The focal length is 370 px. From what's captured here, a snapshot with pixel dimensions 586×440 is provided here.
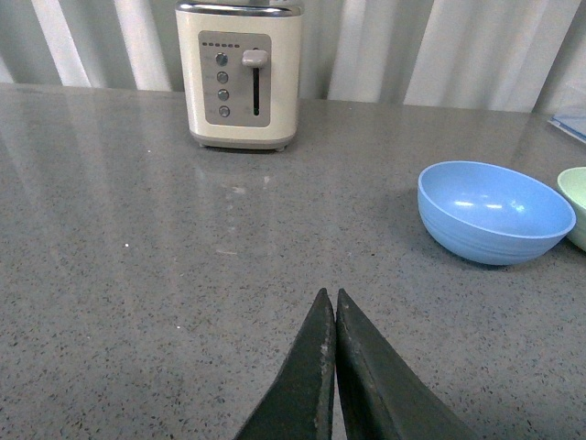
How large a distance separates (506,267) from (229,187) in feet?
0.994

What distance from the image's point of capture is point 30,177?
434 mm

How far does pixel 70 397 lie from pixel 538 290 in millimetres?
366

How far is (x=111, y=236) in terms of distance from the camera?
1.140ft

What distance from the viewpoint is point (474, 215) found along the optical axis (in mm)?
382

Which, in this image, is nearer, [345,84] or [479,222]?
[479,222]

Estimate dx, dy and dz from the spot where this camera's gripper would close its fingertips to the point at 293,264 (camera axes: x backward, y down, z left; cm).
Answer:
(-22.6, 1.3, 0.8)

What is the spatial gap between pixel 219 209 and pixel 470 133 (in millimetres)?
476

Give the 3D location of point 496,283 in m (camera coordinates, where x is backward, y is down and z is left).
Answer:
(-0.319, 0.051, -0.180)

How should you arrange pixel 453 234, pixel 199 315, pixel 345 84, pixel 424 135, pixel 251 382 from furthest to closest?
1. pixel 345 84
2. pixel 424 135
3. pixel 453 234
4. pixel 199 315
5. pixel 251 382

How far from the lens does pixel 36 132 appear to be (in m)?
0.547

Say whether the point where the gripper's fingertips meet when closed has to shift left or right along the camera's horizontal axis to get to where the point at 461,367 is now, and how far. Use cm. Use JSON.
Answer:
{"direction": "right", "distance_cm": 10.8}

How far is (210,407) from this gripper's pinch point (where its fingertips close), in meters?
0.158

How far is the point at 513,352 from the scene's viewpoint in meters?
0.262

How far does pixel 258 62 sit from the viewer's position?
1.355 ft

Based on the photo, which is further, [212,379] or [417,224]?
[417,224]

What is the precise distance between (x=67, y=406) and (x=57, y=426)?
0.012 meters

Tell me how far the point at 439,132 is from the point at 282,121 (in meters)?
0.305

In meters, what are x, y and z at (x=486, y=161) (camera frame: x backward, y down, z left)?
(-0.536, -0.094, -0.286)

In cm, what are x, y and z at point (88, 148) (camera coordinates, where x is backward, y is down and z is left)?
(-50.6, -10.7, 28.5)

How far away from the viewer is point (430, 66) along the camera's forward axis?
0.704 metres

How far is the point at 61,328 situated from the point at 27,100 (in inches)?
23.70

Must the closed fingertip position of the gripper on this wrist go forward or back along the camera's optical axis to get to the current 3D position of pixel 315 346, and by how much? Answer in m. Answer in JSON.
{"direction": "back", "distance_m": 0.026}

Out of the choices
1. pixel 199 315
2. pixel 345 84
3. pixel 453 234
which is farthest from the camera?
pixel 345 84

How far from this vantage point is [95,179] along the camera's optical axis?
0.438m

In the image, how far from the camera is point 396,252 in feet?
1.141

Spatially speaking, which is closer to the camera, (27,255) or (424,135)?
(27,255)
